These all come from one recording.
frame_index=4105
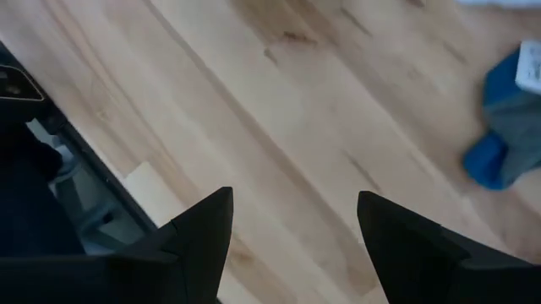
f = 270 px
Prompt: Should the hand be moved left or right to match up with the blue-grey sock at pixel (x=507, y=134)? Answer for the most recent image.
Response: right

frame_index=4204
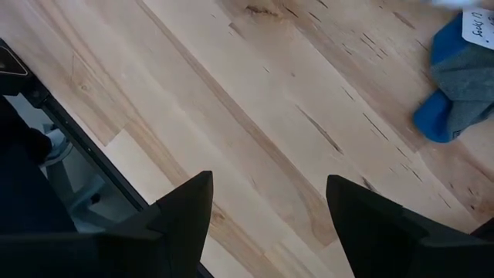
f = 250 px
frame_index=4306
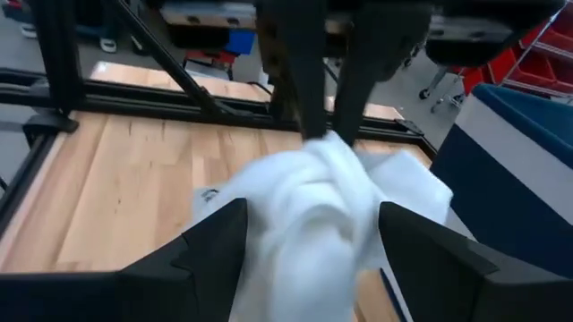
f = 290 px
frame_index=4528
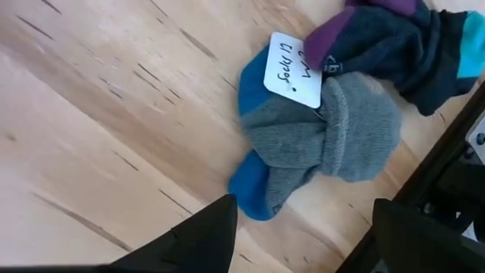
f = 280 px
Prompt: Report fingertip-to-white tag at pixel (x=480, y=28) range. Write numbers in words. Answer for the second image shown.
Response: twenty-two centimetres

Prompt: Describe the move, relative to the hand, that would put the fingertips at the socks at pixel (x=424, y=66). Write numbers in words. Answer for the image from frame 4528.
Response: right eight centimetres / up five centimetres / forward ten centimetres

